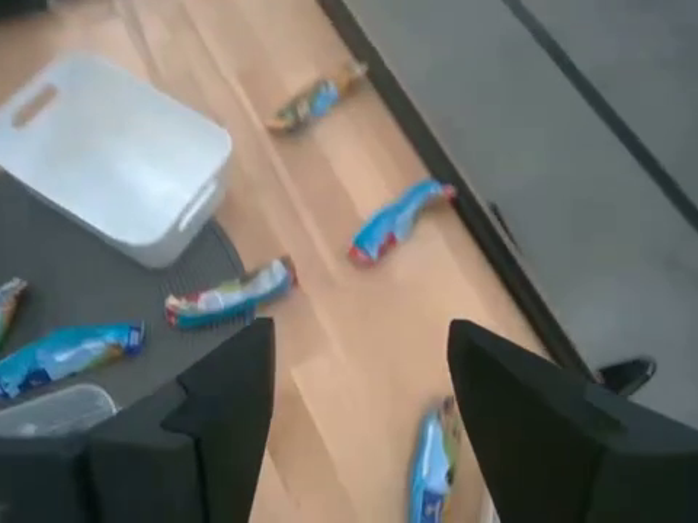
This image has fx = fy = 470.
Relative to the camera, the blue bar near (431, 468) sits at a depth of 0.417 m.
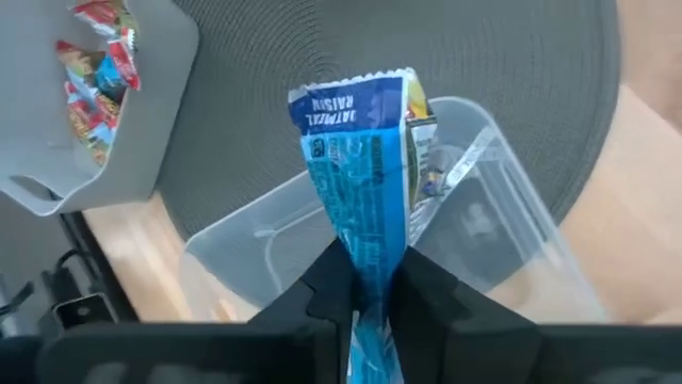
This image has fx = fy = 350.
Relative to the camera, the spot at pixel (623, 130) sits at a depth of 0.205 m.
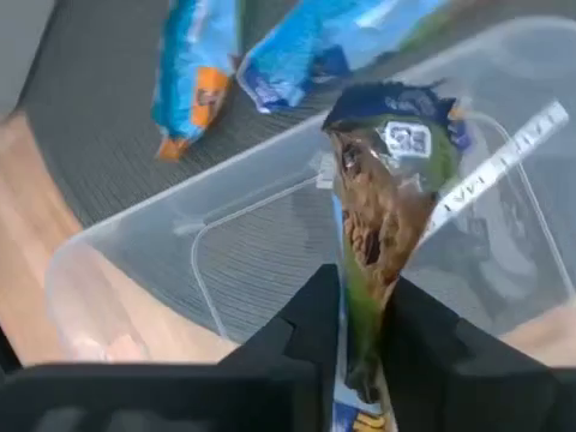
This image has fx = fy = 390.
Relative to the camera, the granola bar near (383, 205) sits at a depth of 0.075 m.
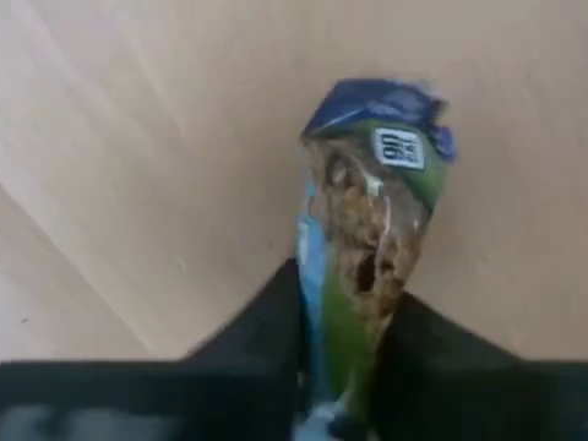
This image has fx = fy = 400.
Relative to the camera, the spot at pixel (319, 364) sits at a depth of 0.074 m.
